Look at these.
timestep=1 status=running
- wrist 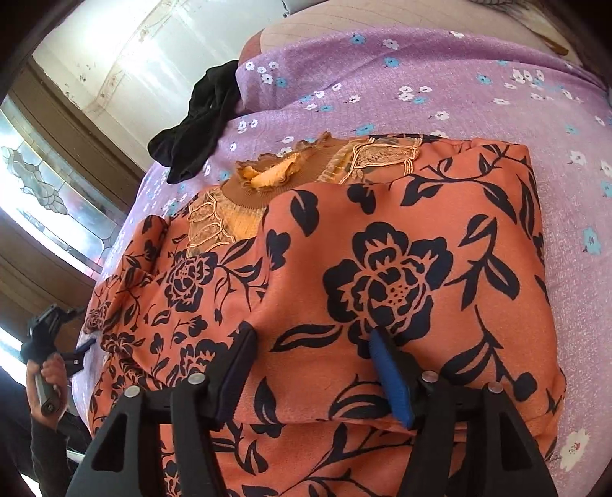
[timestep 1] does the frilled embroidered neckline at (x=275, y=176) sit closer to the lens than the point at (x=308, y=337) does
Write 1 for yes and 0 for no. 0
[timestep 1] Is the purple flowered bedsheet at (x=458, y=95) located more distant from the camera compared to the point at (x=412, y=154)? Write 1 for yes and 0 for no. 1
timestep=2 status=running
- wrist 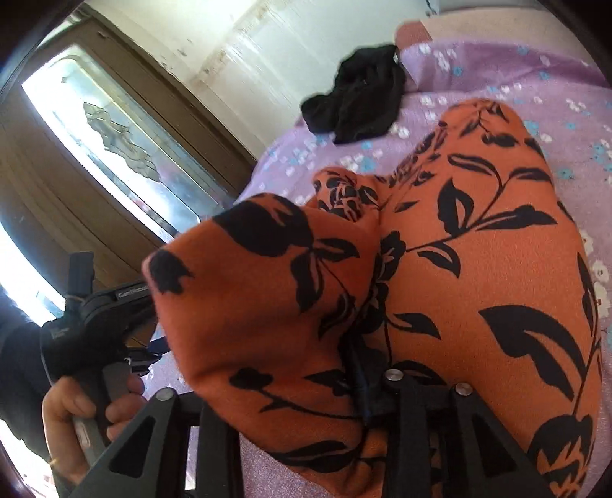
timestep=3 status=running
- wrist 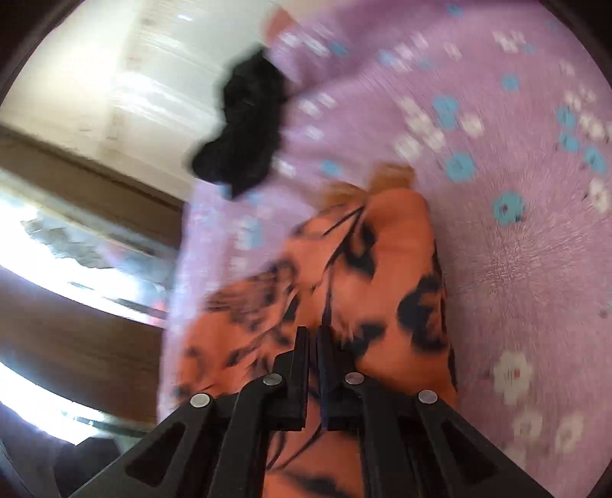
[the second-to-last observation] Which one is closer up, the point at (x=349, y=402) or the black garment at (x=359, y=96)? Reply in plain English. Depth-wise, of the point at (x=349, y=402) and the black garment at (x=359, y=96), the nearer is the point at (x=349, y=402).
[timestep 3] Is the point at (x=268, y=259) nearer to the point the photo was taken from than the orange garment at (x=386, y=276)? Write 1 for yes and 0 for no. 0
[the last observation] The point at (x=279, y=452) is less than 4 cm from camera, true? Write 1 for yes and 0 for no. 0
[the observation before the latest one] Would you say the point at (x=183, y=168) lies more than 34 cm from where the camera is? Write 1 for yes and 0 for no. 1
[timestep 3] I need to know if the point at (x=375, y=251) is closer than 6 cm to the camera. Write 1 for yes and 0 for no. 0
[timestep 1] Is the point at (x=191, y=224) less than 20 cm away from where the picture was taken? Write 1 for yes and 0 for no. 0
